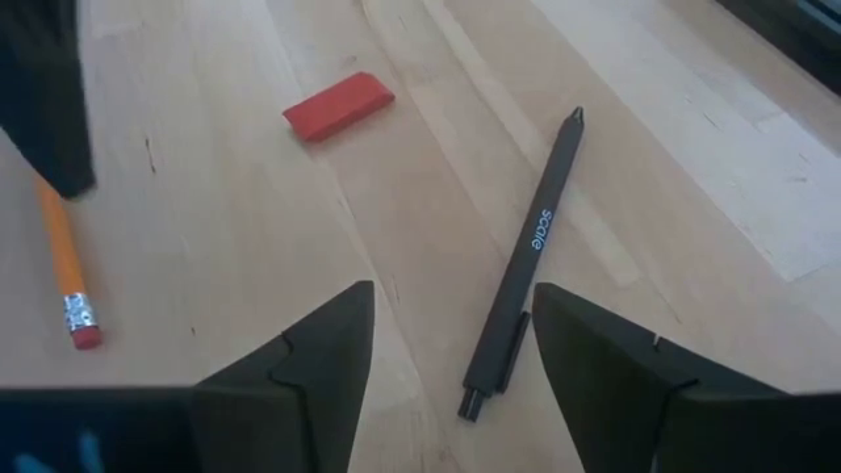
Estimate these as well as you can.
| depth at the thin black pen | 16 cm |
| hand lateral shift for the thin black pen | Right by 3 cm |
